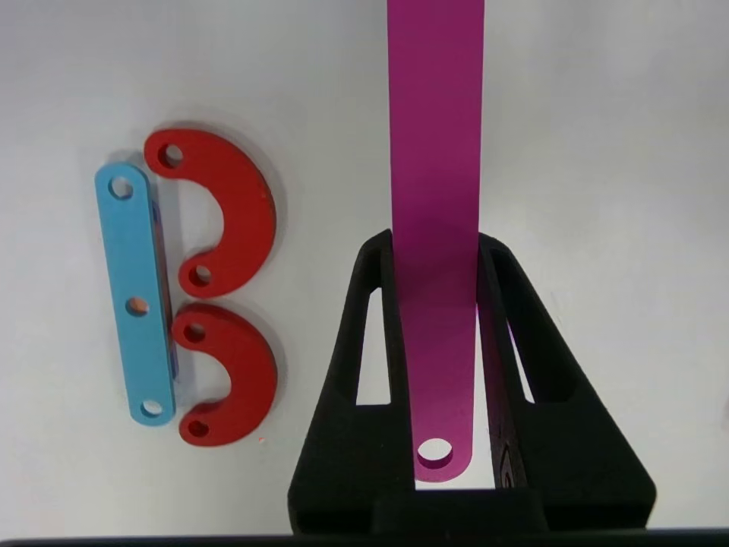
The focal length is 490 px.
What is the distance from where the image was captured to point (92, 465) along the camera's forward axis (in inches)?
10.08

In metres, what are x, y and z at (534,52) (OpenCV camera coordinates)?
(0.067, -0.087, 0.188)

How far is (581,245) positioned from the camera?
211mm

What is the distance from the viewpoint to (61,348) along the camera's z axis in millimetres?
236

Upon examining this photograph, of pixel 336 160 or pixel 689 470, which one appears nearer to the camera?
pixel 336 160

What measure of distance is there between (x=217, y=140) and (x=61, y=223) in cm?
8.1

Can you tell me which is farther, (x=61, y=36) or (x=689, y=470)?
(x=689, y=470)

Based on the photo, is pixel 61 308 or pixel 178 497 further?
pixel 178 497

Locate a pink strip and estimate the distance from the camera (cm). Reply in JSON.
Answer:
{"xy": [435, 152], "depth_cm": 10.7}

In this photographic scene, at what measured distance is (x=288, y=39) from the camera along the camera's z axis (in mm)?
190

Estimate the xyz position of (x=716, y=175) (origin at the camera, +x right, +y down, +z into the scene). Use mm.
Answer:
(152, -42, 199)

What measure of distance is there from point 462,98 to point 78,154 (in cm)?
17.4

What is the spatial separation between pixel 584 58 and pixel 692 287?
4.57 inches

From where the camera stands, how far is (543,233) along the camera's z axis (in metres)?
0.210

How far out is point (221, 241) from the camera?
20.8cm

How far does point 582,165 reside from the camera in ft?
0.658

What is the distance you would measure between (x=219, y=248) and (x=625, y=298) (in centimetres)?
18.3

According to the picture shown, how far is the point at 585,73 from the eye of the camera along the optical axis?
0.189m
